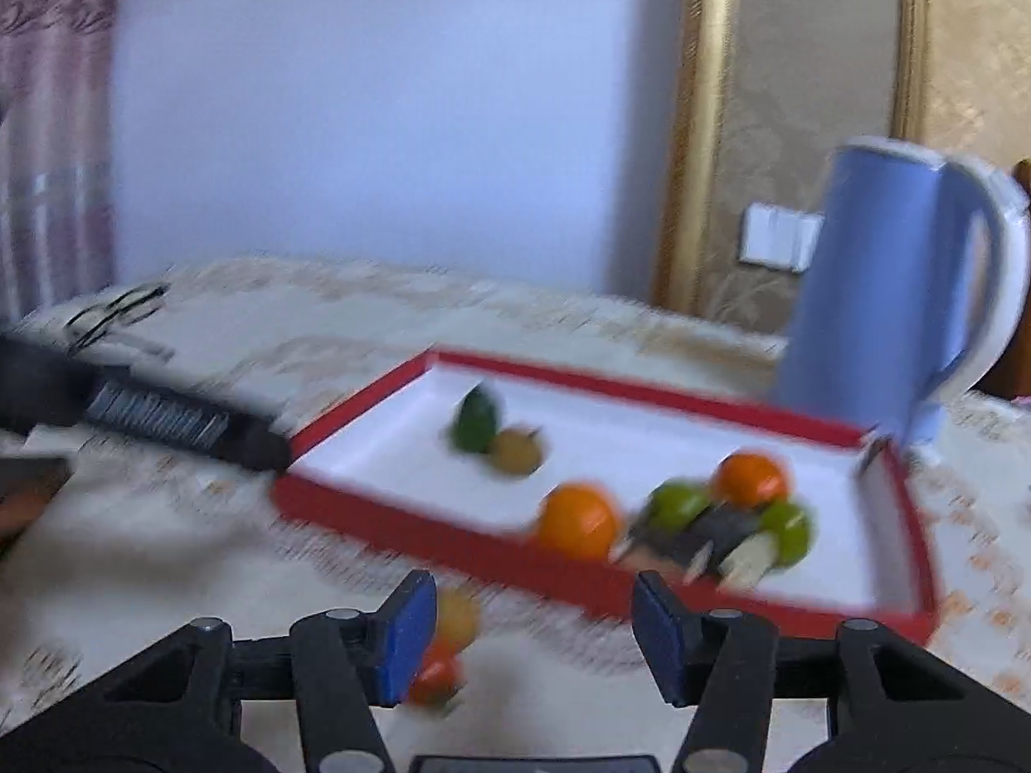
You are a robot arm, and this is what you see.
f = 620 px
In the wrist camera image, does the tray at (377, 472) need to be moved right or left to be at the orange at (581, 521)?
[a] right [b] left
a
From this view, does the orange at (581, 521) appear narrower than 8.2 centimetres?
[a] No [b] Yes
b
